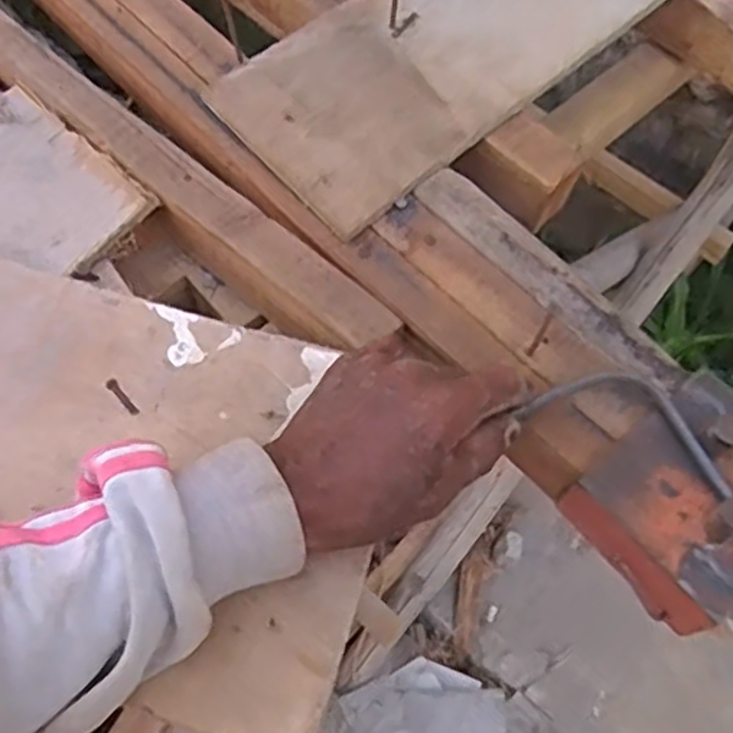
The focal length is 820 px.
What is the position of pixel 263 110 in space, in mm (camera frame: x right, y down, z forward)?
(-67, -166, 527)

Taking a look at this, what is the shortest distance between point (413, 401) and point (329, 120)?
236mm

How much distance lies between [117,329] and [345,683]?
1.018 metres

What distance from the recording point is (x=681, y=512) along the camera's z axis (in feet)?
1.380

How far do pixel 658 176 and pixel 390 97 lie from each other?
132.9 cm

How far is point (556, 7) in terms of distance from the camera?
0.563 meters

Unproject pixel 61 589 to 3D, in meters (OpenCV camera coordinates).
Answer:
(-0.126, 0.092, 0.336)

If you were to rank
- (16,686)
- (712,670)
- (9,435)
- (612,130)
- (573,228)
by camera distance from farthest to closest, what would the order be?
(573,228) → (712,670) → (612,130) → (9,435) → (16,686)

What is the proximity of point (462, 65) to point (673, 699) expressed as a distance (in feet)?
3.657

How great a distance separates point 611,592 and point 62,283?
3.637 ft

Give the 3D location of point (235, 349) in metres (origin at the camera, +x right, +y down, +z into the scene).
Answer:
(-0.074, -0.009, 0.462)

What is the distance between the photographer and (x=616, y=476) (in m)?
0.429

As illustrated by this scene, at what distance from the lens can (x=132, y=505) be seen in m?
0.339

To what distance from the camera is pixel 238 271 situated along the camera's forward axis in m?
0.492

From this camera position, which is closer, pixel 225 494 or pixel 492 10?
pixel 225 494

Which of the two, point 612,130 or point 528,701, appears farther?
point 528,701

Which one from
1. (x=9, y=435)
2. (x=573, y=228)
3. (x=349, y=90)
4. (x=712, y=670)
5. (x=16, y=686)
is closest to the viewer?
(x=16, y=686)

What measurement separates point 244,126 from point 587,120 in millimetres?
264

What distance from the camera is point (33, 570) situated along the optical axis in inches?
13.20

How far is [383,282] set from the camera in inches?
19.06

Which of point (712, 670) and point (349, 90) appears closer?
point (349, 90)

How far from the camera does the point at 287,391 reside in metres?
0.451

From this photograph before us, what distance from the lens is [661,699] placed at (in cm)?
130.4
